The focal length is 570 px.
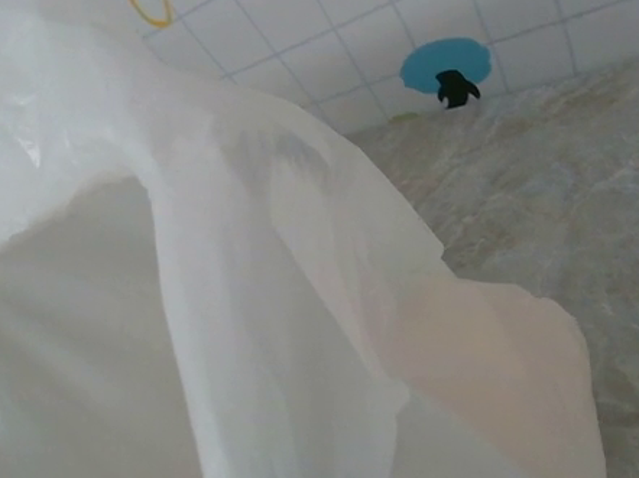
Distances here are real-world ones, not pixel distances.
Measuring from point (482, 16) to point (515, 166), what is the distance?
13.7 centimetres

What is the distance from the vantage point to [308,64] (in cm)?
59.9

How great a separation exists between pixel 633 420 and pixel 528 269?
4.88 inches

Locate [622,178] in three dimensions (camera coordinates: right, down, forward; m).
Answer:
(0.207, -0.041, 0.398)

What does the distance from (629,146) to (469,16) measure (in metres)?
0.178

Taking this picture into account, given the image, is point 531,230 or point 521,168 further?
point 521,168

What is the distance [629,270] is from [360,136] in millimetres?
327

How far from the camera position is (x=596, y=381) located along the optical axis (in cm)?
32.2

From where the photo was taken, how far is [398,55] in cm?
55.5

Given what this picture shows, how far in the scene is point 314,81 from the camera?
2.025 ft

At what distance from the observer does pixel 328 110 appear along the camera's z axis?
64.4cm

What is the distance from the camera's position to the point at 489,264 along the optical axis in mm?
416

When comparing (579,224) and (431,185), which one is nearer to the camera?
(579,224)

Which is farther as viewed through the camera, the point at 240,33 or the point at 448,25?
the point at 240,33

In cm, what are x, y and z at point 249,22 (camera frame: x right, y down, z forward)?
(-7.1, -21.8, 57.9)

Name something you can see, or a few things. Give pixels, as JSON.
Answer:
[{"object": "bag", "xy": [159, 360]}]

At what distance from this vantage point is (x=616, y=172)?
0.403 metres

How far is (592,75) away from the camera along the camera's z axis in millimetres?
476
